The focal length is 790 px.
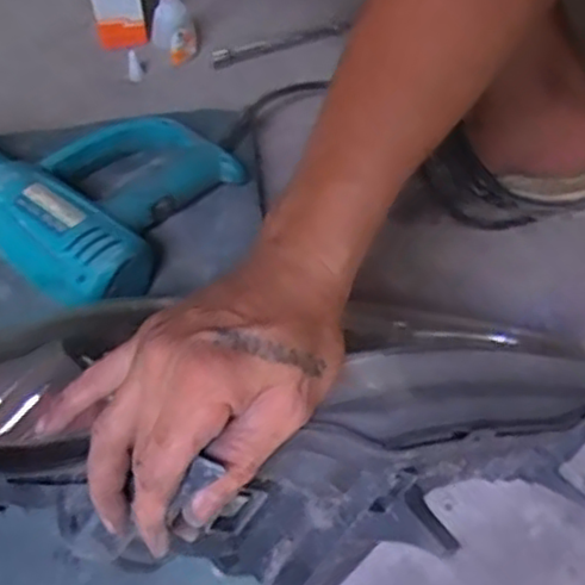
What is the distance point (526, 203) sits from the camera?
663mm

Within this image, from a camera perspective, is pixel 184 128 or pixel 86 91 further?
pixel 86 91

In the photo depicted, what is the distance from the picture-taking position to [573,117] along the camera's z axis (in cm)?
60.7

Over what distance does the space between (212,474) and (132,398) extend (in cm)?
5.4

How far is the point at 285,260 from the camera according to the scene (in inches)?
14.32

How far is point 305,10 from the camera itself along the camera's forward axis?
2.699 ft

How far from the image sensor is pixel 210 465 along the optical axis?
32.8 cm

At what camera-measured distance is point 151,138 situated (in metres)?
0.677

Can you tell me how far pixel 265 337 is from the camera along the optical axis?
0.334 metres

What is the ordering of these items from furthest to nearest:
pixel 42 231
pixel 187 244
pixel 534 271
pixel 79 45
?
pixel 79 45 → pixel 534 271 → pixel 187 244 → pixel 42 231

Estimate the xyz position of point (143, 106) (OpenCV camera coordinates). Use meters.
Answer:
(-0.149, -0.186, 0.782)

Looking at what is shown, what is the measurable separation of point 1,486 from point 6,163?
301 millimetres

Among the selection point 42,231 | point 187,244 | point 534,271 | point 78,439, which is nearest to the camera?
point 78,439

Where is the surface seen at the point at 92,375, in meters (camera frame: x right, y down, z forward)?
(-0.094, 0.039, 0.374)

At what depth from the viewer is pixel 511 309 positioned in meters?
0.701

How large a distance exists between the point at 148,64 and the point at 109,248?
29.2 centimetres

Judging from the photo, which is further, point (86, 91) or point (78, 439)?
point (86, 91)

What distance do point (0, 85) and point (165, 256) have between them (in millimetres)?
287

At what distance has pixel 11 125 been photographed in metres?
0.738

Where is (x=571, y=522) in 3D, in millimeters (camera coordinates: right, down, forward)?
(208, 171, 602)

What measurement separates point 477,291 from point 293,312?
395 millimetres

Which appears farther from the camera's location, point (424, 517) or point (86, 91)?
point (86, 91)
